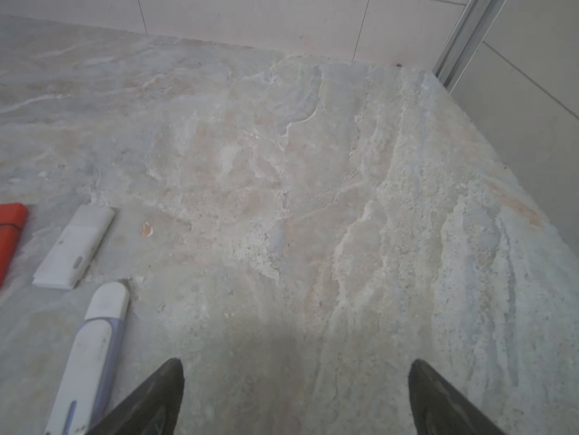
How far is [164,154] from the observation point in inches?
8.57

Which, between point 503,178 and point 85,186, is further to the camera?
point 503,178

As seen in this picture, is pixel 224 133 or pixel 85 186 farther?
pixel 224 133

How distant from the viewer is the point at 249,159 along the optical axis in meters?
0.225

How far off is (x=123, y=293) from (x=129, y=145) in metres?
0.135

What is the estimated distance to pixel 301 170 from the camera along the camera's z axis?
22.4 centimetres

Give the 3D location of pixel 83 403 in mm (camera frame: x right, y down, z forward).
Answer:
(-91, 77, 106)

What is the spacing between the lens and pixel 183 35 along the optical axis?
1.186ft

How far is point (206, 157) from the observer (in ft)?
0.725

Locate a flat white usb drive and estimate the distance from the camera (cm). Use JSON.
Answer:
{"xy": [74, 246], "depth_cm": 15.3}

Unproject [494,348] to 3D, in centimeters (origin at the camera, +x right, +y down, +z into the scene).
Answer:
(13.0, 7.7, 14.8)

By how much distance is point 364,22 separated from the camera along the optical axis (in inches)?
14.23

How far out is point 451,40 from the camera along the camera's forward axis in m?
0.382

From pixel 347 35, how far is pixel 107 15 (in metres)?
0.329

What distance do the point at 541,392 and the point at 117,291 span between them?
0.253m

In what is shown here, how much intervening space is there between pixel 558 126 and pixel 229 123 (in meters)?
0.319

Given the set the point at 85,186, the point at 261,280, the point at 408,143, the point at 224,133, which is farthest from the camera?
the point at 408,143

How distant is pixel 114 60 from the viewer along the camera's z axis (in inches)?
12.03
